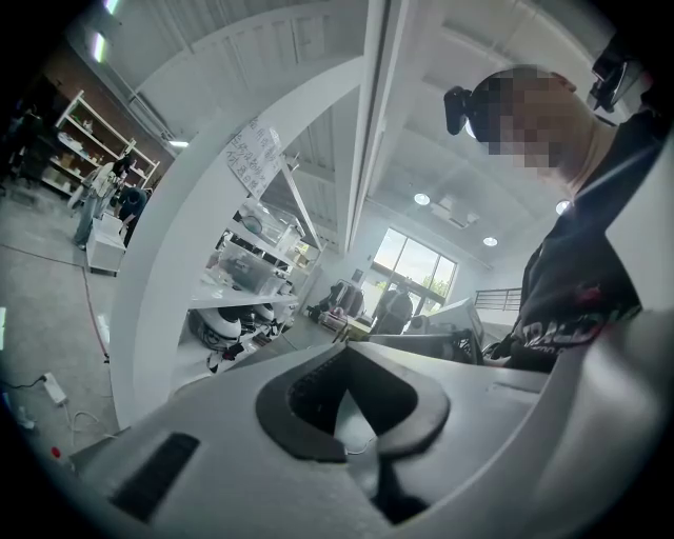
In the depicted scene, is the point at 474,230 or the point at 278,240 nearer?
the point at 278,240

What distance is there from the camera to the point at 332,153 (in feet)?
6.342

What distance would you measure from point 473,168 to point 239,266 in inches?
187.27

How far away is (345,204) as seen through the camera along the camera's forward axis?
247.0cm

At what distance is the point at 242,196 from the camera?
546 millimetres

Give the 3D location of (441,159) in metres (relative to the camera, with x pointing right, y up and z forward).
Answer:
(2.341, 2.562, 2.954)

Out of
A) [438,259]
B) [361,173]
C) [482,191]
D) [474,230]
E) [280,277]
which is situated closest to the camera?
[280,277]

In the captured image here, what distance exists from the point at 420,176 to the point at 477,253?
3422 millimetres

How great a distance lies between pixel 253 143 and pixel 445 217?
17.665 ft

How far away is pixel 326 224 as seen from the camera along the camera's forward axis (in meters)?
3.721

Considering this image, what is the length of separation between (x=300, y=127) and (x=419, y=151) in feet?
12.542

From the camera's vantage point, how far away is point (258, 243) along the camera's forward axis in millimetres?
951

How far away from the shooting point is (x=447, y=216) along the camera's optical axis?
4277 mm

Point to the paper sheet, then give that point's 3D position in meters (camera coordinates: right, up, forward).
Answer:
(253,156), at (-0.332, 0.421, 0.481)

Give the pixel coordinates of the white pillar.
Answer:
(147, 305)

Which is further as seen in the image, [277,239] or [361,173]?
[361,173]

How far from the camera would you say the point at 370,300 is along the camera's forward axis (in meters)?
4.869

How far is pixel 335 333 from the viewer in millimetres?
3482

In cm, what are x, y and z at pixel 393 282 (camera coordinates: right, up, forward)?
(165.7, -46.3, 499.6)
